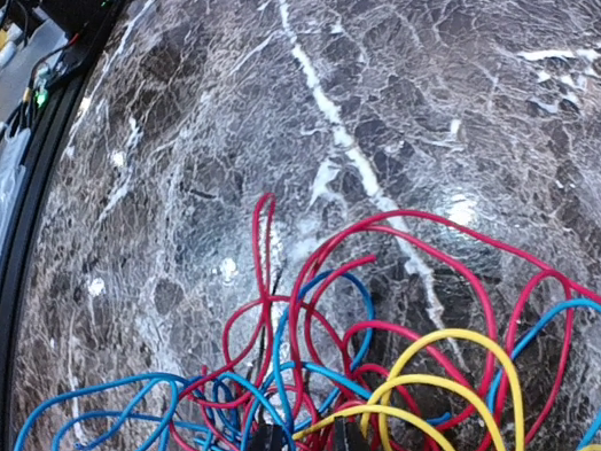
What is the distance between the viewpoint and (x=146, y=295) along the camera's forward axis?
166mm

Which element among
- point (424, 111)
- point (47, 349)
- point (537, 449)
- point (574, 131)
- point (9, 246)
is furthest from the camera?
point (9, 246)

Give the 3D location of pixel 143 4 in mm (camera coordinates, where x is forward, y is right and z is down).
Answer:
(332, -157, -223)

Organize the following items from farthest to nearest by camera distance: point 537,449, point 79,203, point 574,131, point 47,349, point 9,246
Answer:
1. point 9,246
2. point 79,203
3. point 47,349
4. point 574,131
5. point 537,449

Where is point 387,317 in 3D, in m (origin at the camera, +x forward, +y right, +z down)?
(0.123, 0.028, 0.030)

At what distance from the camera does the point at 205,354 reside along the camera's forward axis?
0.467 ft

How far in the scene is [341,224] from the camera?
0.471 feet

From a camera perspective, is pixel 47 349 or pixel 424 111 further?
pixel 47 349

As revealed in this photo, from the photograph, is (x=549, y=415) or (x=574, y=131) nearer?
(x=549, y=415)

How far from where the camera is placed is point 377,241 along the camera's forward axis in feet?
0.443

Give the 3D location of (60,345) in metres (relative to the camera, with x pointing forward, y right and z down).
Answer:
(0.177, -0.129, 0.063)

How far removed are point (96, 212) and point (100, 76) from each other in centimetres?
15.6

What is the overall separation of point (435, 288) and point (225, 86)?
0.511 feet

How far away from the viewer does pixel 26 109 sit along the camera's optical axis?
0.333 m

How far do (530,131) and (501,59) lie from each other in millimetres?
42

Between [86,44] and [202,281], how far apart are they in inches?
12.34

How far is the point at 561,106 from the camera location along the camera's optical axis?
127 millimetres

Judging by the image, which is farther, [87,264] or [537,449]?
[87,264]

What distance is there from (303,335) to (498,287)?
0.219 feet

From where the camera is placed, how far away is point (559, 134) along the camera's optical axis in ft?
0.404

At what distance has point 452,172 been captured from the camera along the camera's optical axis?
0.135 m

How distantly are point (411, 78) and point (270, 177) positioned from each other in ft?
0.248

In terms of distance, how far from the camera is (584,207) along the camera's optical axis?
0.110 metres
